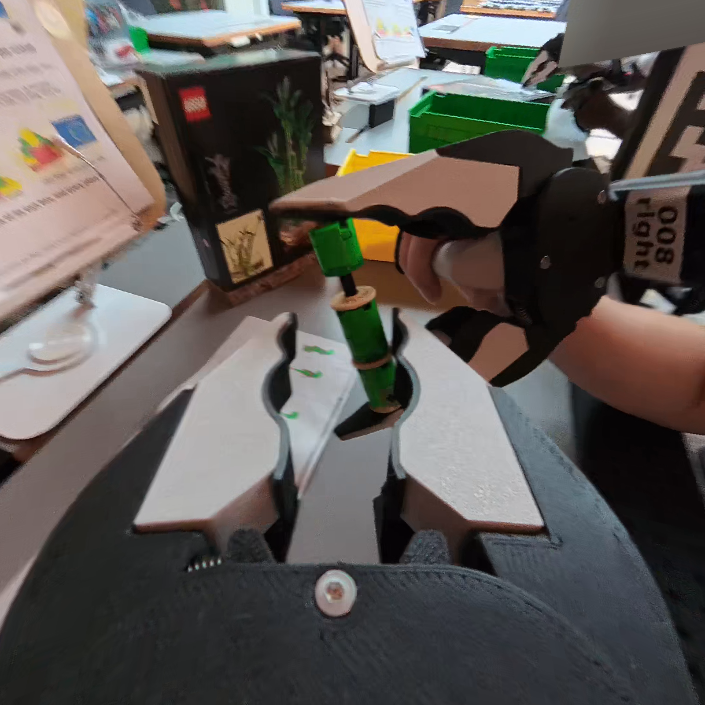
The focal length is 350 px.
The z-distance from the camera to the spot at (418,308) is 51 centimetres.
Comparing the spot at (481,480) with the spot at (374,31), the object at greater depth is the spot at (374,31).
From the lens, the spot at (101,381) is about 41 centimetres away.
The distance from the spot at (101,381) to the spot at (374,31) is 128 centimetres.
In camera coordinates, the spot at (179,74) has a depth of 31 centimetres.
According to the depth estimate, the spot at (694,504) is 31 centimetres from the camera.
